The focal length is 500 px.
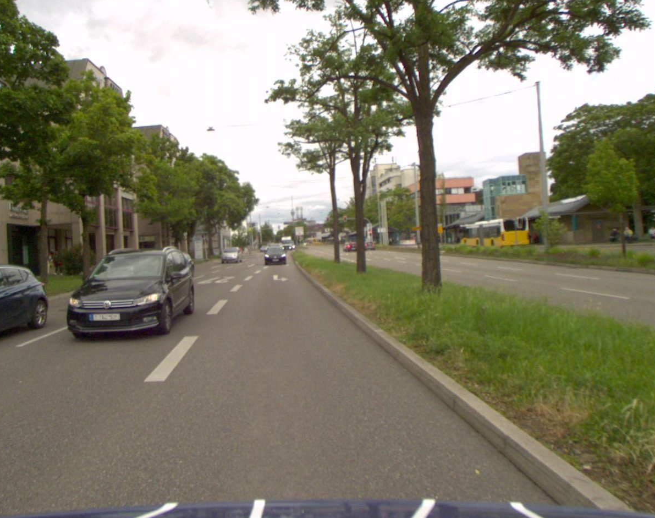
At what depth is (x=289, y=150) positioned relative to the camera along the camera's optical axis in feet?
70.2

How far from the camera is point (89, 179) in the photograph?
25.1m

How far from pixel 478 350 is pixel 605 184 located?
857 inches

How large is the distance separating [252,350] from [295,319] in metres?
3.29

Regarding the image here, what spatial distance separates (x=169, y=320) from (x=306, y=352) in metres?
2.95

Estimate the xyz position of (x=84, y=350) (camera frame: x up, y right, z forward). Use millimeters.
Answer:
(-1606, -4321, 8318)

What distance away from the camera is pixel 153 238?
50.0 metres

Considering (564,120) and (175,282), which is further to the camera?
(564,120)

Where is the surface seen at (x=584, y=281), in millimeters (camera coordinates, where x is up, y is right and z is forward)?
(-790, 9196, 19981)

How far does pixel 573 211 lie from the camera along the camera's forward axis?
168 ft

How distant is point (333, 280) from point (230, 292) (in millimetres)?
3845

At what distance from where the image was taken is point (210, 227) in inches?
2821

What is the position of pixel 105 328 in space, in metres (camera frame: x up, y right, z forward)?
(-1.19, -3.88, 8.18)

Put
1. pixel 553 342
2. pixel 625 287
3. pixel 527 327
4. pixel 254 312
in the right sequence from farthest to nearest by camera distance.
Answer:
pixel 625 287, pixel 254 312, pixel 527 327, pixel 553 342

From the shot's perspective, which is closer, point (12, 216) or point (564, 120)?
point (12, 216)

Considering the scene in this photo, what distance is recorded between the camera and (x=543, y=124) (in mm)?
32818

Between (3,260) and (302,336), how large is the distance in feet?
86.7

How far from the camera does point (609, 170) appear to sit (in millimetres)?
25009

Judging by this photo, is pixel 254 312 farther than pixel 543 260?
No

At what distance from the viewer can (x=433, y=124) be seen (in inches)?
464

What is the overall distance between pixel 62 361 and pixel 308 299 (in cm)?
854

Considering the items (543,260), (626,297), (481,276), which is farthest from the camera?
(543,260)

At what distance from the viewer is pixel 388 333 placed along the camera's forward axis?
8.61 m
